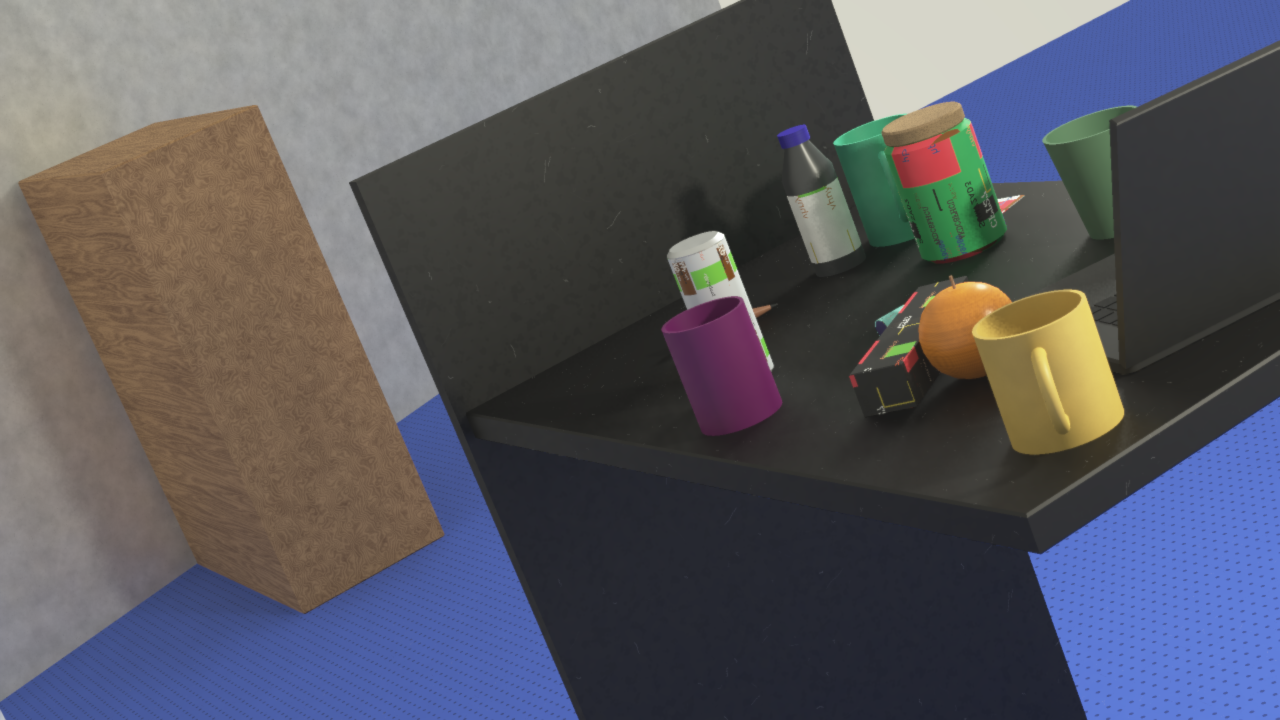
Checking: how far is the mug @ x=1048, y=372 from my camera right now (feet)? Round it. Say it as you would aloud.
four feet
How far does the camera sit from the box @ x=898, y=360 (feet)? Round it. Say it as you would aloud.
five feet
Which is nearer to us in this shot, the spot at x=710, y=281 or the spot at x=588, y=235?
the spot at x=710, y=281
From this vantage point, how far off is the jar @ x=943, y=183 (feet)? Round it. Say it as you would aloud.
six feet
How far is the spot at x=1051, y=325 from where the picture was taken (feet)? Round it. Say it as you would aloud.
four feet
